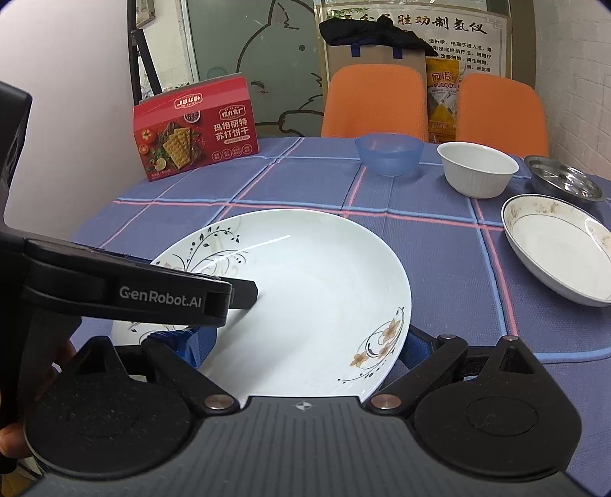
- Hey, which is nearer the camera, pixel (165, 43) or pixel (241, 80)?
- Pixel (241, 80) is in front.
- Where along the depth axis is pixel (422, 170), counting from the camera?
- 386 mm.
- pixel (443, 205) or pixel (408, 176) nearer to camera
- Pretty sure it's pixel (443, 205).
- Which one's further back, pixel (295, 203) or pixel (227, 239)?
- Pixel (295, 203), I'd say.
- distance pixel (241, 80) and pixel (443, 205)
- Best guess: 412 mm.
